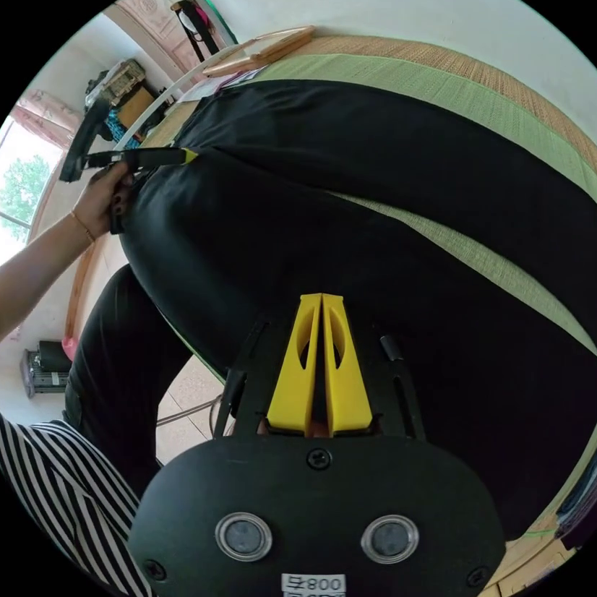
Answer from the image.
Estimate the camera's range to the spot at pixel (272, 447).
4.7 cm.
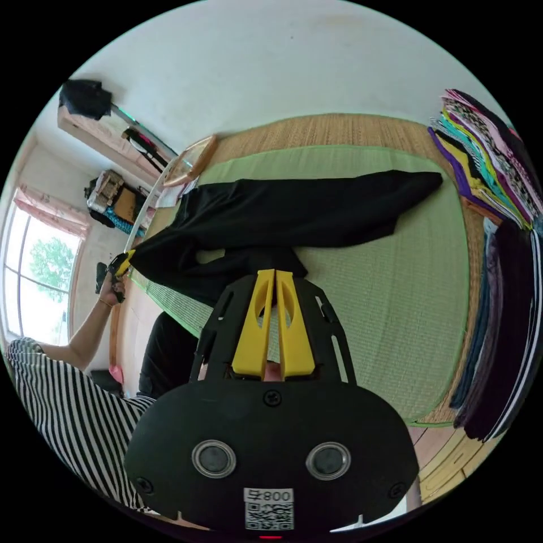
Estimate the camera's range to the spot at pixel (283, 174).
60.7 cm.
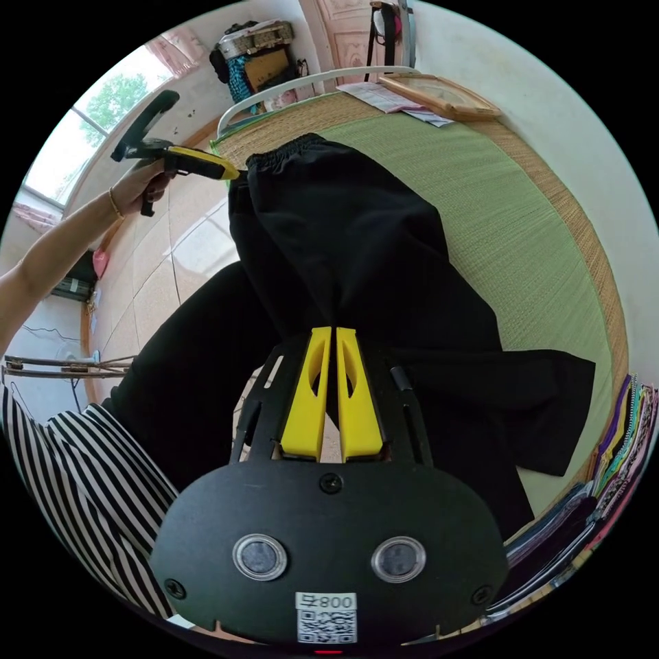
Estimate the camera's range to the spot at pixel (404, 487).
4.3 cm.
